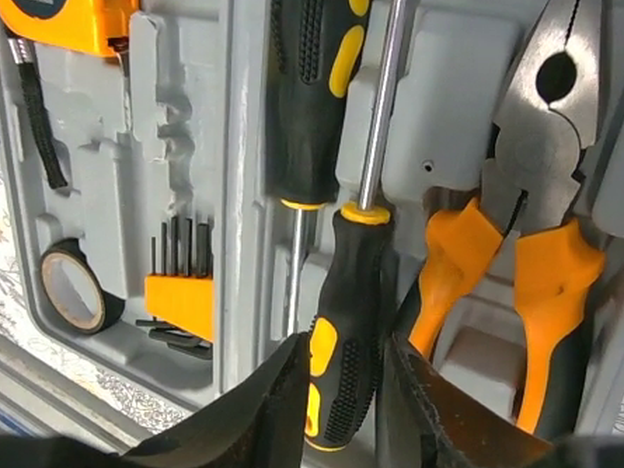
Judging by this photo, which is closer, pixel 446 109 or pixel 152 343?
pixel 446 109

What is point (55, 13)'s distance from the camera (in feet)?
0.641

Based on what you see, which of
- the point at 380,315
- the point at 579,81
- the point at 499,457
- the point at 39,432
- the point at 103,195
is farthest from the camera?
the point at 39,432

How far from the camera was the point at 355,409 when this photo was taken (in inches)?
6.76

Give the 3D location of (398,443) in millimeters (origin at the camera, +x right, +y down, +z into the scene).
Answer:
(17, 41, 105)

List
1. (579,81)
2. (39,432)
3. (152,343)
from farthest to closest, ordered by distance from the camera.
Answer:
(39,432)
(152,343)
(579,81)

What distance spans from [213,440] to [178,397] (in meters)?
0.174

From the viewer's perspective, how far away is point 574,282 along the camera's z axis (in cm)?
12.9

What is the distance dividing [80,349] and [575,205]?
221 mm

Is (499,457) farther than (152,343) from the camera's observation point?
No

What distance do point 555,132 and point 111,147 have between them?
0.157 m

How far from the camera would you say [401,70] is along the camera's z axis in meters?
0.146

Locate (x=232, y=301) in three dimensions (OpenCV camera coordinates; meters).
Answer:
(-0.028, 0.024, 0.194)

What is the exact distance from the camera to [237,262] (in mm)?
187

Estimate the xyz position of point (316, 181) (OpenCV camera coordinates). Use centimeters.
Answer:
(0.1, -1.5, 16.2)

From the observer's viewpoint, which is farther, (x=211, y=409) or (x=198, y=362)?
(x=198, y=362)

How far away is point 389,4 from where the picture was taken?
0.471 ft

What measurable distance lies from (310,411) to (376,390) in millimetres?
23

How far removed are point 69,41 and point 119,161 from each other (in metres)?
0.043

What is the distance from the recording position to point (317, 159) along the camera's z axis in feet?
0.525

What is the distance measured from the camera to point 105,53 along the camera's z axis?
0.193 meters

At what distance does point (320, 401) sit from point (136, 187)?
111 millimetres

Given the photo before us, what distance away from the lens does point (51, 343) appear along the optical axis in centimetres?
31.7
